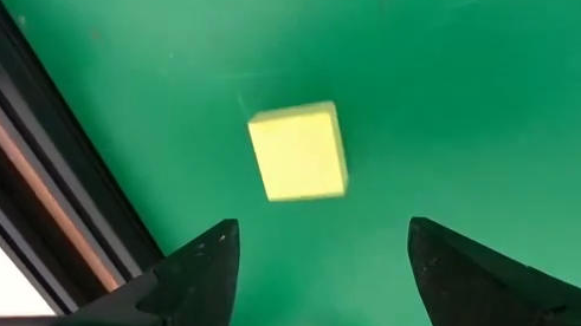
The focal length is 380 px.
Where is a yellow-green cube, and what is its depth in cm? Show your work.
Location: (299, 154)
Edges: (290, 106), (306, 198)
Size in pixels = √((306 - 290)² + (198 - 106)²) = 93 px
Physical size ≈ 3.6 cm
Distance from the camera = focal length × physical size / size in pixels = 380 × 3.6 / 93 = 14.7 cm
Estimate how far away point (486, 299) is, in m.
0.07
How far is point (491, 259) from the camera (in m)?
0.08
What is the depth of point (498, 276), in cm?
6.8
